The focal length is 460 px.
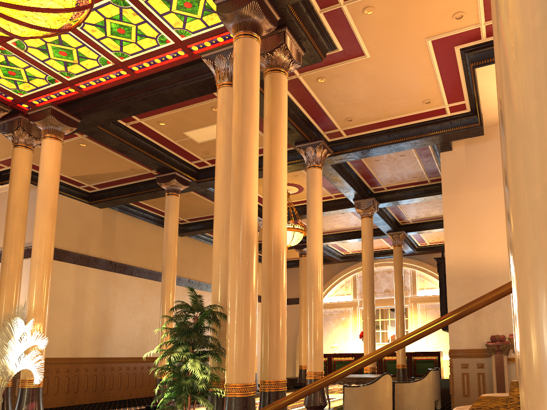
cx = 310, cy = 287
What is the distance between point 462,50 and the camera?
7.64 metres

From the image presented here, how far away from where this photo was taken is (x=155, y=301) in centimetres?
1638

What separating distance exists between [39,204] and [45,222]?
351mm

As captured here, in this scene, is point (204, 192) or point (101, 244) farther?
point (101, 244)

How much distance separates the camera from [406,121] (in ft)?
32.8

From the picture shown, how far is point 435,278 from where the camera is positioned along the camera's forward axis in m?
21.3

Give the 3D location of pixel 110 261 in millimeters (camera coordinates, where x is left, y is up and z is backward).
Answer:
(6284, 812, -14581)

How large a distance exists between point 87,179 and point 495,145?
10.6 metres

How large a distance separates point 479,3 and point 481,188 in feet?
14.4

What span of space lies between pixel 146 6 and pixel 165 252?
19.6 feet

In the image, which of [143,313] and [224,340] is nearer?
[224,340]

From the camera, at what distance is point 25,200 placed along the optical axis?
29.4ft

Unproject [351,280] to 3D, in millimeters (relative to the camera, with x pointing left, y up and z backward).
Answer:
(-2066, 356, -23077)

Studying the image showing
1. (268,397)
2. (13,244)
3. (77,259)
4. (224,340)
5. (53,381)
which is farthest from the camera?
(77,259)

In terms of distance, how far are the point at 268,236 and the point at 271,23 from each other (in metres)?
2.84

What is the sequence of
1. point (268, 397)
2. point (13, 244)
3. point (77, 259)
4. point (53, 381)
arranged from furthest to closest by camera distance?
point (77, 259), point (53, 381), point (13, 244), point (268, 397)

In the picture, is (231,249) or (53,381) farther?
(53,381)

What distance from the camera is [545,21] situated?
709 millimetres

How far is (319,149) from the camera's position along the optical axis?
10.1 m

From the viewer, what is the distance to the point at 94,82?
837cm

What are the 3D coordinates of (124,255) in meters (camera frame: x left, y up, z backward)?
(6.09, 1.04, -15.17)

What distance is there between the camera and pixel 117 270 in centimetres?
1484

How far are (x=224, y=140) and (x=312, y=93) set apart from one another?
2.73 meters
